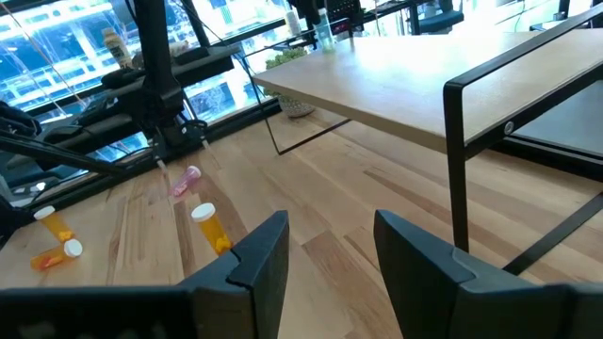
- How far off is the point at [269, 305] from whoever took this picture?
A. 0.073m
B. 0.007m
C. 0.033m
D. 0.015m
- A
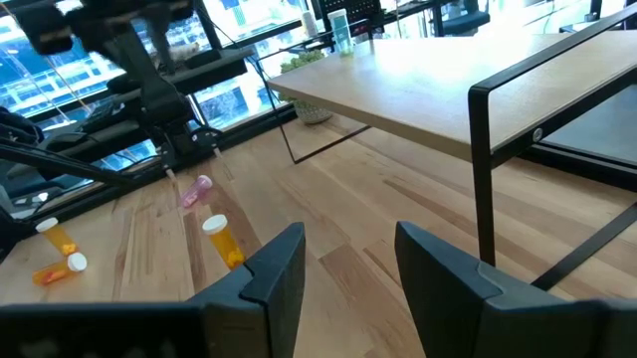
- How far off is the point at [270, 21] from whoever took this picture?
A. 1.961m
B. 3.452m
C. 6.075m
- B
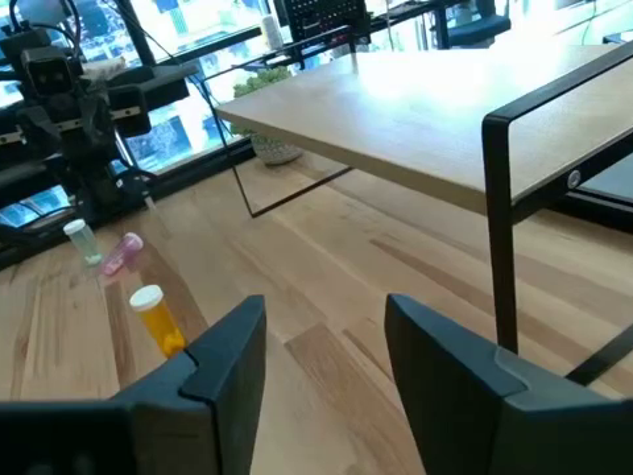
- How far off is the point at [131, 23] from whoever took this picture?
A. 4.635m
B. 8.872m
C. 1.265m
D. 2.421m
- C
